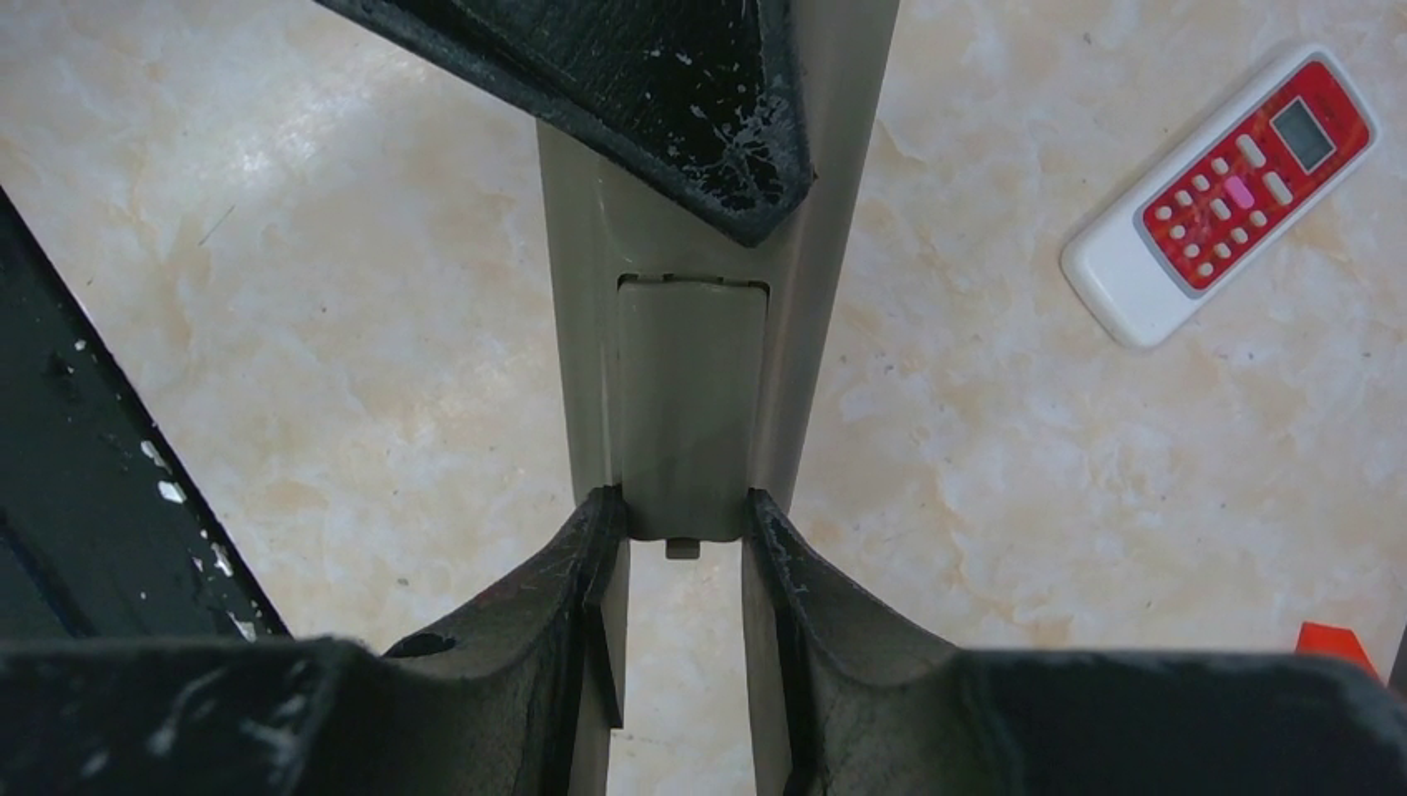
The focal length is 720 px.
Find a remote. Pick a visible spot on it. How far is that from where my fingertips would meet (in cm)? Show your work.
Where the fingertips would meet: pixel (684, 502), depth ≈ 14.9 cm
Remote: pixel (1281, 141), depth ≈ 28.2 cm
Ahead = object depth - fingertip depth = 28.2 - 14.9 = 13.3 cm
Right of the fingertips ≈ 23.4 cm
Down from the fingertips ≈ -12.4 cm
Distance = √(ahead² + right² + down²) = √(13.3² + 23.4² + (-12.4)²) = 29.6 cm
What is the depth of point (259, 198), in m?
0.268
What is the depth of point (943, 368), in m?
0.296
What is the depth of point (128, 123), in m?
0.262
